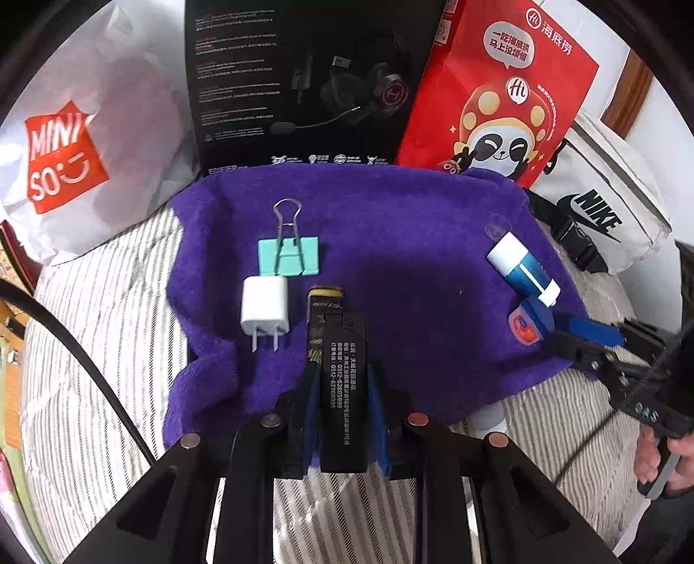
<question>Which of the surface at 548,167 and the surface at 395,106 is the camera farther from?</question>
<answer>the surface at 548,167</answer>
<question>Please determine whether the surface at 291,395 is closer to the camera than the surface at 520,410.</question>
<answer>yes</answer>
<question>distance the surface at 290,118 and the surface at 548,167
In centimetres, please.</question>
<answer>approx. 35.9 centimeters</answer>
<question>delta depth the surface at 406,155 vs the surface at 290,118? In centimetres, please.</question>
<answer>approx. 5.5 centimeters</answer>
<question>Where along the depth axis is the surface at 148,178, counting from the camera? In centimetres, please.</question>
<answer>approx. 16.9 centimeters</answer>
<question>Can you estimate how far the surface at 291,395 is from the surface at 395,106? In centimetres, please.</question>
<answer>approx. 25.5 centimeters</answer>
